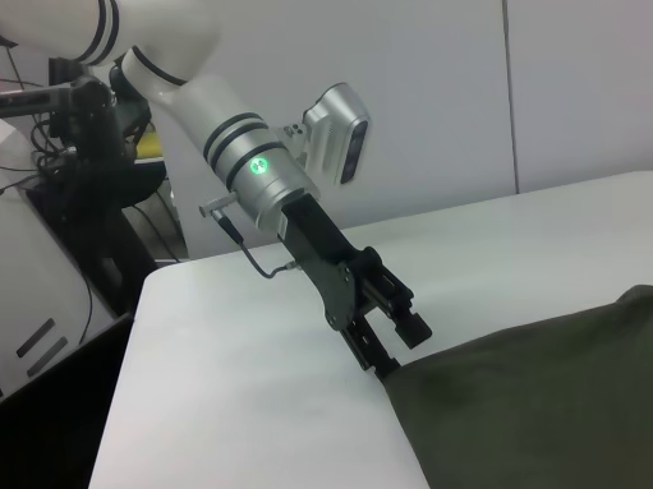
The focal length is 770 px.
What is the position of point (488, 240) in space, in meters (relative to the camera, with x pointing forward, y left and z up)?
(0.779, -0.164, 0.004)

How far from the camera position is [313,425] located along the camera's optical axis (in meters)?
0.543

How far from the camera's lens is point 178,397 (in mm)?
609

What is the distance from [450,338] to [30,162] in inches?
63.89

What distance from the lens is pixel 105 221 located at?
6.349 feet

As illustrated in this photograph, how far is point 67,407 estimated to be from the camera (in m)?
0.715

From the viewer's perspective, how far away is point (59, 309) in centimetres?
200.7

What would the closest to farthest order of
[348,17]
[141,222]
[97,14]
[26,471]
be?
1. [97,14]
2. [26,471]
3. [348,17]
4. [141,222]

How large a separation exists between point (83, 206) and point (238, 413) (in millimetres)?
1393

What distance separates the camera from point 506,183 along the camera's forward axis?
0.902 metres

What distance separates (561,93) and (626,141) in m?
0.100

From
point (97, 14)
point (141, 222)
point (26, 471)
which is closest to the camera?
point (97, 14)

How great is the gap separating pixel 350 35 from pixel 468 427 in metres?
0.473

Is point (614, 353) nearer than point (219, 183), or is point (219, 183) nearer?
point (614, 353)

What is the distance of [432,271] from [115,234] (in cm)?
137.1

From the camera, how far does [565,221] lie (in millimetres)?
789

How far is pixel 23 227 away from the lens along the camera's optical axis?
1.933m

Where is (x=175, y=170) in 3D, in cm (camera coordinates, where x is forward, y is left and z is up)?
(87.9, 17.1, 8.4)

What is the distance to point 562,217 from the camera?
80.0 cm

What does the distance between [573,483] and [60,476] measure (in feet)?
1.565

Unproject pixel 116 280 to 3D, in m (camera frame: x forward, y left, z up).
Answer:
(2.004, 0.539, -0.092)

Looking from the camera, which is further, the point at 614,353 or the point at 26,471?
the point at 26,471

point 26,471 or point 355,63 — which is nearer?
point 26,471
